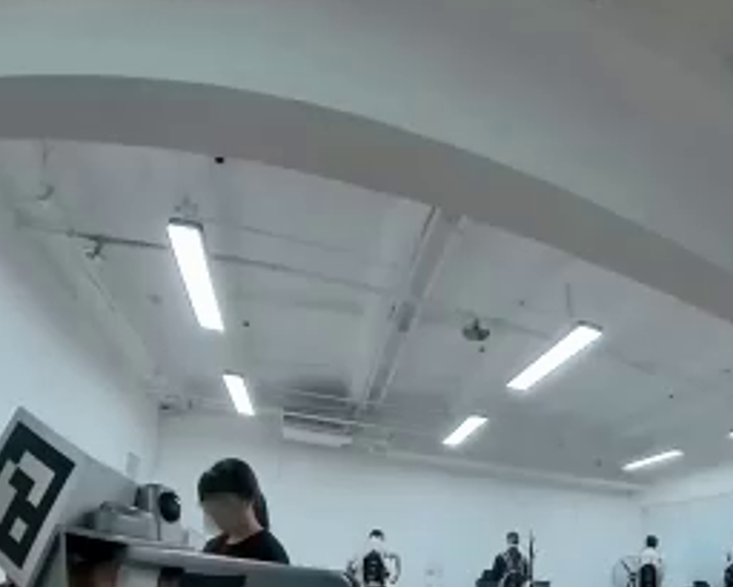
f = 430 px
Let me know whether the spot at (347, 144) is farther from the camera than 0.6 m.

yep

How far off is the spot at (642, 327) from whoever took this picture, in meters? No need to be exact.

I'd estimate 3.7 m.

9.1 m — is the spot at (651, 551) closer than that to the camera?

yep

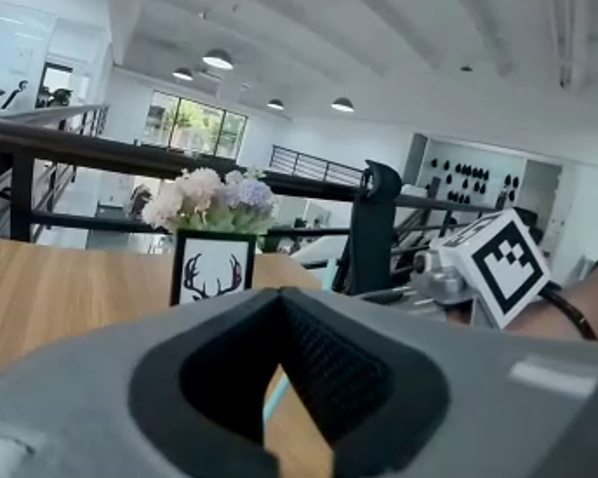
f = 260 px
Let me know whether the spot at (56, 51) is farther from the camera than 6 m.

nope

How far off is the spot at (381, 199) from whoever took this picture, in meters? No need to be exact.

I'd estimate 1.1 m.

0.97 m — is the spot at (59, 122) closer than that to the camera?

nope

